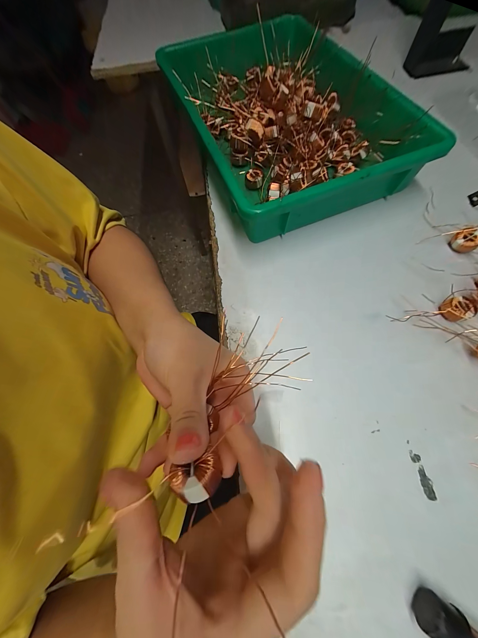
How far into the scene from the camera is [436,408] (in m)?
0.195

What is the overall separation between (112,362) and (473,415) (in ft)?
1.072

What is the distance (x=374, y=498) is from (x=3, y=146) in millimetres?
429

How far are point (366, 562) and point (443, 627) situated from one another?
42 mm

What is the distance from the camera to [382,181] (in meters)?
0.238

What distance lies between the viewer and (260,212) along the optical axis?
211mm

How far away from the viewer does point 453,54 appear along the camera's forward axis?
370 millimetres

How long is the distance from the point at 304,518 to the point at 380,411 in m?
0.150

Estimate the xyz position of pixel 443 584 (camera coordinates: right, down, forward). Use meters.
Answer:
(0.143, 0.185, 0.154)

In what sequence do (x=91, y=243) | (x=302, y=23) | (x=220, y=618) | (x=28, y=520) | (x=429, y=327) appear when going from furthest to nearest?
(x=302, y=23) > (x=91, y=243) > (x=429, y=327) > (x=28, y=520) > (x=220, y=618)

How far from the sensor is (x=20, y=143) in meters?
0.192

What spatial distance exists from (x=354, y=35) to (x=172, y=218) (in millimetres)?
1042

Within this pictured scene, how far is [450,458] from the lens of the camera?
18.1cm

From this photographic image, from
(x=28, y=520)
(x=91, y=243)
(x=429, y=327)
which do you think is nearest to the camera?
(x=28, y=520)

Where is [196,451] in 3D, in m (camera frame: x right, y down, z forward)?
(-0.020, 0.061, 0.102)

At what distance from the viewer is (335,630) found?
14.8 cm

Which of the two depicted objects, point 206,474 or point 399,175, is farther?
point 399,175

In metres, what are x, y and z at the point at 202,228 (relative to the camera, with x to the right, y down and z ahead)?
(-0.197, -0.483, 1.175)

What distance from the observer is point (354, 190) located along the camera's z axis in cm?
23.5

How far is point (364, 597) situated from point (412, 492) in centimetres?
7.9

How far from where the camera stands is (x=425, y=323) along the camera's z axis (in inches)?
8.78

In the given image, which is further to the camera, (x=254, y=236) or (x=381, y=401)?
(x=254, y=236)

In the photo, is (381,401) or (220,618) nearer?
(220,618)
